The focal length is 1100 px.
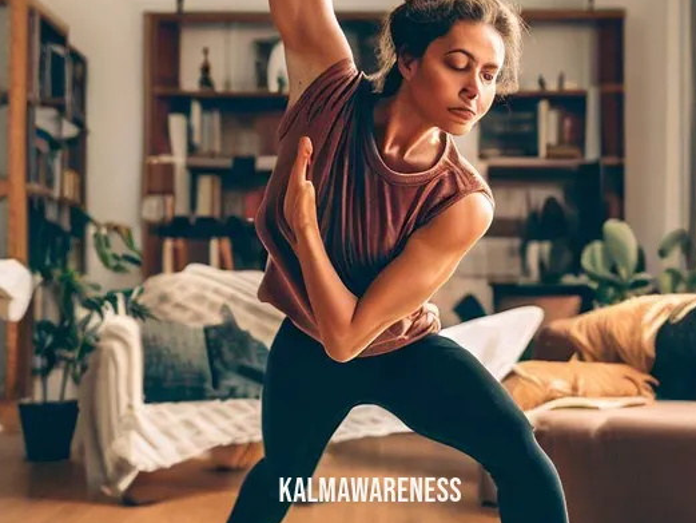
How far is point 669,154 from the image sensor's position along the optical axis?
5728 millimetres

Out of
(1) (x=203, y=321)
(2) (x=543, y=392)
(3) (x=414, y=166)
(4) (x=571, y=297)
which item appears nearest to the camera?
(3) (x=414, y=166)

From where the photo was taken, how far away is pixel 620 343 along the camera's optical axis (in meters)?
3.75

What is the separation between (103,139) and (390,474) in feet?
9.81

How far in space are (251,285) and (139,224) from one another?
79.5 inches

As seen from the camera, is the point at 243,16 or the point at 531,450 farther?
the point at 243,16

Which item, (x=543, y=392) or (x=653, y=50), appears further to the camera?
(x=653, y=50)

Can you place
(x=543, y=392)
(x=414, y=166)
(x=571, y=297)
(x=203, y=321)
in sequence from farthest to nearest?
1. (x=571, y=297)
2. (x=203, y=321)
3. (x=543, y=392)
4. (x=414, y=166)

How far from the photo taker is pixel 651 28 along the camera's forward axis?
6.05m

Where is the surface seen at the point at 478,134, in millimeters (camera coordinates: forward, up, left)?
(6030, 701, -723)

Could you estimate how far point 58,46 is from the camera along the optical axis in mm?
5789

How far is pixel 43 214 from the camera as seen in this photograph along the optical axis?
5.62 meters

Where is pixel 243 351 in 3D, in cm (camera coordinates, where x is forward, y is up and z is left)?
(415, -34, 39)

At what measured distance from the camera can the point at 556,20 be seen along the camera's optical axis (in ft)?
19.8

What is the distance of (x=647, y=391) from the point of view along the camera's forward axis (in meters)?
3.50

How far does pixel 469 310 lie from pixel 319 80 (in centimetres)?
467

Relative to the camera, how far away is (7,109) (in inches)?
217

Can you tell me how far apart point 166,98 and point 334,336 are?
16.9 ft

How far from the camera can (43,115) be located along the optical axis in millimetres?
5655

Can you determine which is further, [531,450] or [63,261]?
[63,261]

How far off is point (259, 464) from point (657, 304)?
8.85 feet

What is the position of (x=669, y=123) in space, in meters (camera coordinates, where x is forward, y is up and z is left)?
(5.75, 0.73, -1.70)

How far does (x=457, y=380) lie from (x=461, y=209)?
0.65 feet
